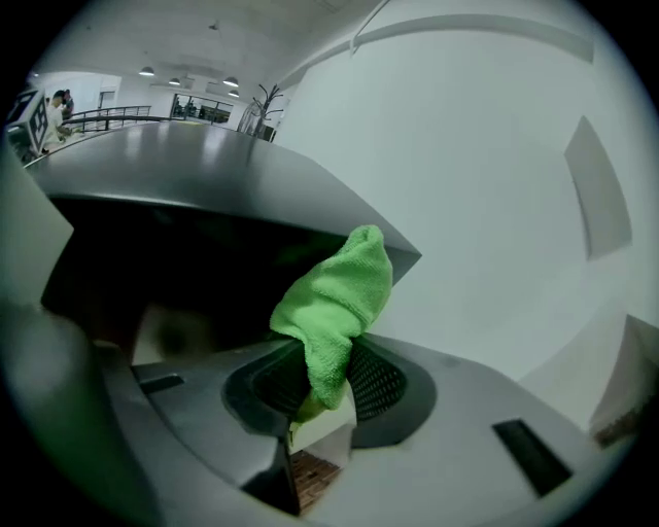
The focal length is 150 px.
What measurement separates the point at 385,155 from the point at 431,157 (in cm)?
17.1

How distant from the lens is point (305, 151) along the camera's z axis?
0.908m

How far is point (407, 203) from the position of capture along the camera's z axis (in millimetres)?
427

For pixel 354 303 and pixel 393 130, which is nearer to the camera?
pixel 354 303

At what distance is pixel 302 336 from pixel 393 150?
60.6cm

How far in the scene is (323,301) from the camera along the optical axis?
0.092 meters

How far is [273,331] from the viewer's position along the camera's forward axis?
0.091 metres

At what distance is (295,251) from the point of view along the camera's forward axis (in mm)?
84

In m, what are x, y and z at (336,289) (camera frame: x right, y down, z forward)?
(0.002, 0.018, 0.091)

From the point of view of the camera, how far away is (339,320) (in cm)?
8.7

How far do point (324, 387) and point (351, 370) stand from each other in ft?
0.068

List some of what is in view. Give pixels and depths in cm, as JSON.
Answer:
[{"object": "green cloth", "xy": [335, 293], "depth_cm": 9.0}]

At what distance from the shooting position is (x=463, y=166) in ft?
0.975

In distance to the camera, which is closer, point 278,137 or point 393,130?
point 393,130

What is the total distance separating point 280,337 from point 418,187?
49.4 centimetres

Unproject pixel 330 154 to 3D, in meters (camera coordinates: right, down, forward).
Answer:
(-0.011, -0.534, 0.710)

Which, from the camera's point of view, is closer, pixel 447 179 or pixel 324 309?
pixel 324 309

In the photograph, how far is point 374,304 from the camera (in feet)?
0.315
